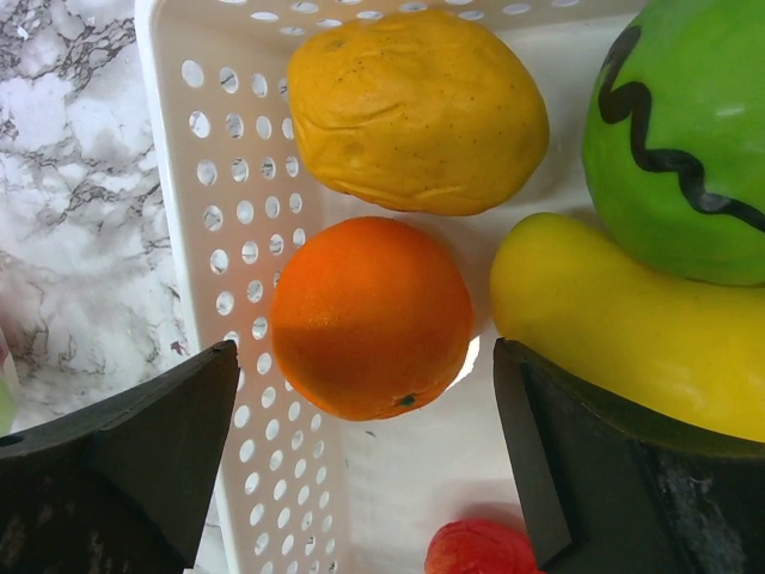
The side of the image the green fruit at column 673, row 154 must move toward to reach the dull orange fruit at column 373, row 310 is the left.
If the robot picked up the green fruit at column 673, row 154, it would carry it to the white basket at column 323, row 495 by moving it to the left in the frame.
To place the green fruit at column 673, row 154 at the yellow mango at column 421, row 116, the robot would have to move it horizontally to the left in the image.
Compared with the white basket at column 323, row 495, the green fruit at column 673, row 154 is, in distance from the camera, closer.
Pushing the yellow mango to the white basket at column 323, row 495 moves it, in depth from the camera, farther
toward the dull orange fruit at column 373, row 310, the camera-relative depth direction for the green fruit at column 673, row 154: farther
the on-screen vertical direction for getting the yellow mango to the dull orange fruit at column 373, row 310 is down
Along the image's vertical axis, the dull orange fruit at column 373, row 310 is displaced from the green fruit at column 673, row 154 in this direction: down.
